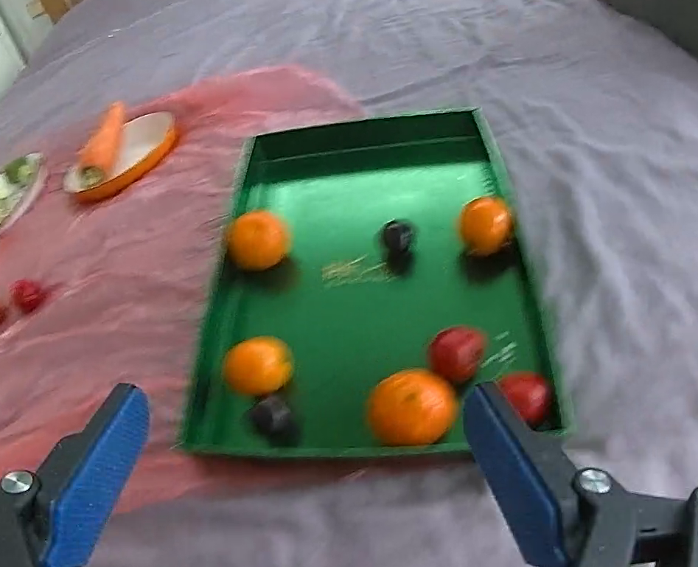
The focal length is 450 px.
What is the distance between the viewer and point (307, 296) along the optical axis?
1.072 feet

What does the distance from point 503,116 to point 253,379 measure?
1.115ft

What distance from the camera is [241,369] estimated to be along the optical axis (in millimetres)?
266

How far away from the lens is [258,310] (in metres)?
0.33

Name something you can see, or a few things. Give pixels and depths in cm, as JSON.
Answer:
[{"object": "green tray", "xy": [363, 152], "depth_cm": 41.8}, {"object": "bed", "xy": [651, 285], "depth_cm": 26.4}]

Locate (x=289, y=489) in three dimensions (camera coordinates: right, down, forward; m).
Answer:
(-0.032, 0.117, 0.236)

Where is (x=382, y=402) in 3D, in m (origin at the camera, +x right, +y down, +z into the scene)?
(0.018, 0.064, 0.238)

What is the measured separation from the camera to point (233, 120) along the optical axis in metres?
0.49

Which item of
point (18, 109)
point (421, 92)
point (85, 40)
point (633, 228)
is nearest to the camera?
point (633, 228)

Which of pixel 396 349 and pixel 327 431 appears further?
pixel 396 349

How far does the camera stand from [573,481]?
0.248 ft

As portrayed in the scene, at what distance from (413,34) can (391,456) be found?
0.58m

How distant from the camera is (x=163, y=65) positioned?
0.71 meters

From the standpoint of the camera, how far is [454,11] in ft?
2.02

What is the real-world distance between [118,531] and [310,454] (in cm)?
14.2

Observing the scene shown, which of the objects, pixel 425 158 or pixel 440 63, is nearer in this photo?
pixel 425 158

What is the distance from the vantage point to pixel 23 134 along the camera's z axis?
701 millimetres

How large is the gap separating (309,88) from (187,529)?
448 mm
